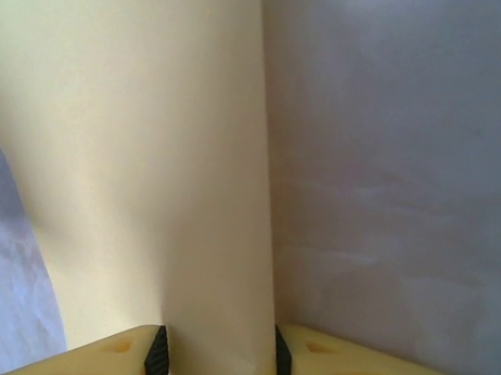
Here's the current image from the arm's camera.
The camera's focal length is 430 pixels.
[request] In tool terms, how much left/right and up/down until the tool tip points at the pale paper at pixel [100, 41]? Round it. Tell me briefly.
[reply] Adjust 3 cm left and 6 cm up.
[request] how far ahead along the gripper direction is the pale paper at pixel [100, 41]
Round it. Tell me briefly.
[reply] Something like 4 cm.
